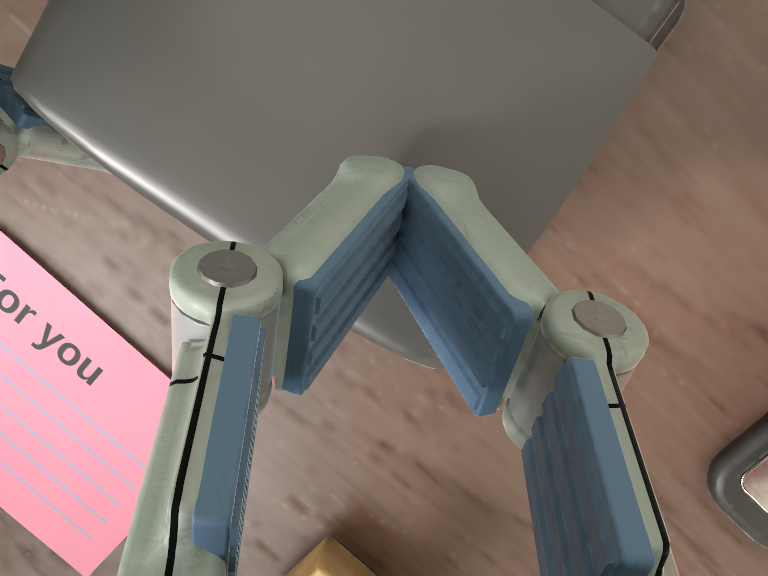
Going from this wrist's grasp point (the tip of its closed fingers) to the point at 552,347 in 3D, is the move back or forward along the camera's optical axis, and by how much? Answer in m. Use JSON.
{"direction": "back", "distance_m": 0.031}

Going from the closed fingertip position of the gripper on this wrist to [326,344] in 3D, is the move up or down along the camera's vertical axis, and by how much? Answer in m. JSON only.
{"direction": "down", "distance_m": 0.018}

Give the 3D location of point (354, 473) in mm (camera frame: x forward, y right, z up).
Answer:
(215, -9, -58)

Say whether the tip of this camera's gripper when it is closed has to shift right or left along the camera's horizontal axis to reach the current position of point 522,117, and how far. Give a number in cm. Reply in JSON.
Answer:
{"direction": "right", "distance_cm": 2.5}

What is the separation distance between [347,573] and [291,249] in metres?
0.142

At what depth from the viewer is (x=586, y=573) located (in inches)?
2.93

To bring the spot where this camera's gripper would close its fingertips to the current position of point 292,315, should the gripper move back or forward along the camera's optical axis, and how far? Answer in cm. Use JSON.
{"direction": "back", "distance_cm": 2.9}

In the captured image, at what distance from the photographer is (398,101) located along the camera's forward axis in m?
0.135

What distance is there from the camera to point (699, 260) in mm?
190

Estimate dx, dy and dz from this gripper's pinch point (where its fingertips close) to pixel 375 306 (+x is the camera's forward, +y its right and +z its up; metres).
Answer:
(0.015, -0.004, -0.013)

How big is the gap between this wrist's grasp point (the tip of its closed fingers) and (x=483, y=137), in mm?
28

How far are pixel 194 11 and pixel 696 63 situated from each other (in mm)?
126

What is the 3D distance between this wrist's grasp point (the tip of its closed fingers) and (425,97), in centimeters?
3.0

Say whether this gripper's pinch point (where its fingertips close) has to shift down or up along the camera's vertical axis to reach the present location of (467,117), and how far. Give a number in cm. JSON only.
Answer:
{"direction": "up", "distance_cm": 2.4}

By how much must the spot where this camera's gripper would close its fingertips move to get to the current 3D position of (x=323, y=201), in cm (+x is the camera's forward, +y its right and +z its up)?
(-1.5, -1.2, 0.5)

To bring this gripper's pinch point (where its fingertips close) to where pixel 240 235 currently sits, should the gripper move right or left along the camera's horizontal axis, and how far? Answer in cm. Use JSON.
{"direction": "left", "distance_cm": 3.2}

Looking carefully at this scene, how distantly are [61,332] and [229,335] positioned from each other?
0.493ft

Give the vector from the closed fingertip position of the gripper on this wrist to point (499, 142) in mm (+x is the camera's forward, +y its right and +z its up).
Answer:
(9, 20, 20)

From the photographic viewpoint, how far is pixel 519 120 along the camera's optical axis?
0.445 feet

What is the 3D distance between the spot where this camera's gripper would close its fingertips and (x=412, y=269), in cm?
0.7
